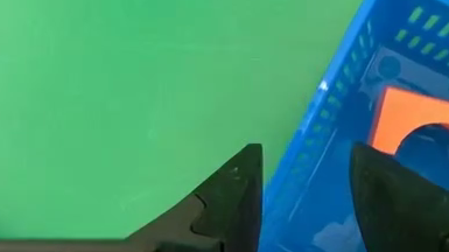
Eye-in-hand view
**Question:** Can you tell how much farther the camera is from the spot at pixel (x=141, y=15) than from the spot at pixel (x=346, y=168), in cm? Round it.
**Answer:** 3 cm

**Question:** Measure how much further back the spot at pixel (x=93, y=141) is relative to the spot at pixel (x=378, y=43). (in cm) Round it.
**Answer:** 5 cm

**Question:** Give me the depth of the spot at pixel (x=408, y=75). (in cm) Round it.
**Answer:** 18 cm

